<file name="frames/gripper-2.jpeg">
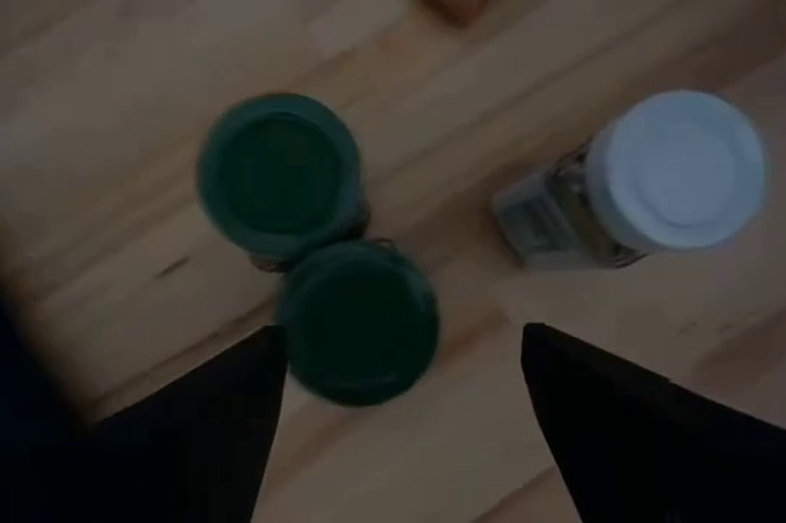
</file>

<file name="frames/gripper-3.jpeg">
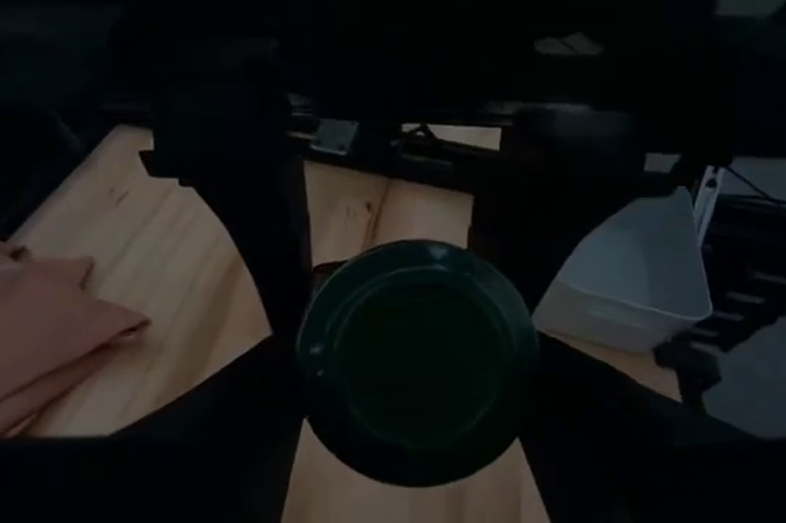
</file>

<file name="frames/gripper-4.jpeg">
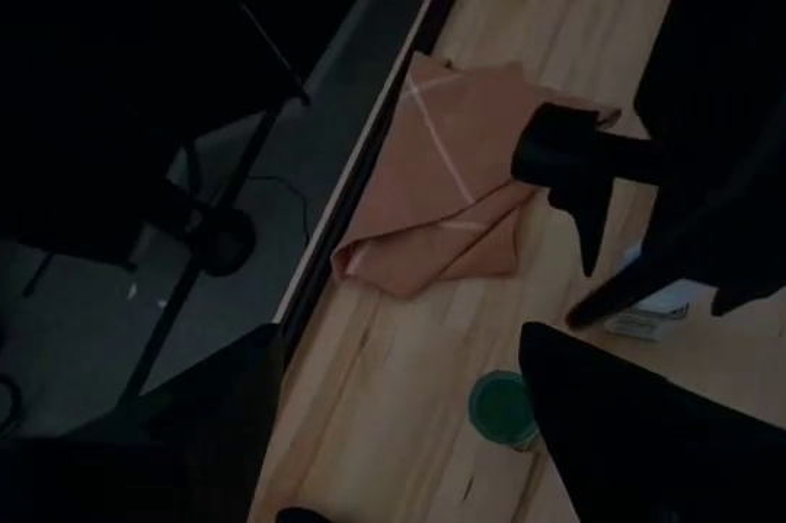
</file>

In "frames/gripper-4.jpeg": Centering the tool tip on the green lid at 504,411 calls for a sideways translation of 0.077 meters to the right.
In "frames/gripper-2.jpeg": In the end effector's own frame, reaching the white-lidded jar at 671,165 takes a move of 0.075 meters to the right, 0.037 meters up and 0.035 meters forward.
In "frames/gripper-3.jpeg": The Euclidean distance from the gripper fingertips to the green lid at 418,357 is 0.025 meters.
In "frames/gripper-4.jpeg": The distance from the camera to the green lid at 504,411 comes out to 0.290 meters.
